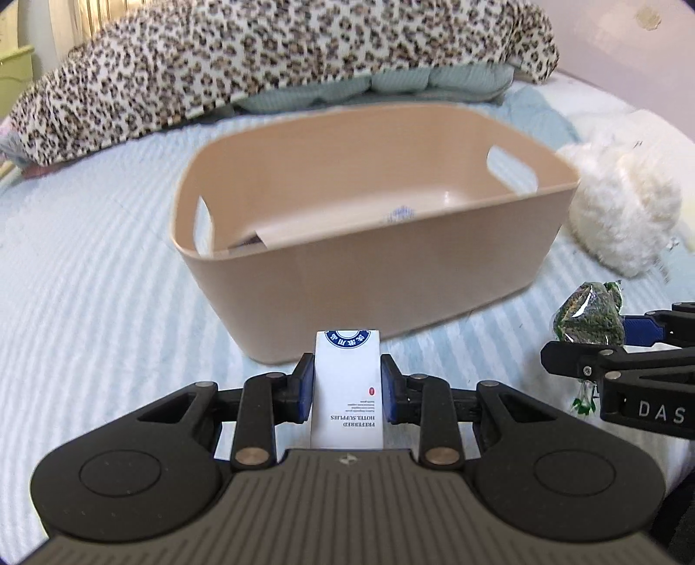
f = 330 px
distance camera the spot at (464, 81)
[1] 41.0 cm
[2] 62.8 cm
2
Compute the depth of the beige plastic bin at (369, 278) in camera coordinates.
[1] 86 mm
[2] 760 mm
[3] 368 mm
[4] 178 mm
4
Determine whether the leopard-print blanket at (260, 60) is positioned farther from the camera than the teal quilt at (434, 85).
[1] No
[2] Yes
1
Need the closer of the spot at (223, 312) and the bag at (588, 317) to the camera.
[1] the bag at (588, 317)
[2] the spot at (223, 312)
1
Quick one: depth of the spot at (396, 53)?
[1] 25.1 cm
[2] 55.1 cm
2
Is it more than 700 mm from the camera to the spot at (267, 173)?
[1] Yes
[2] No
2
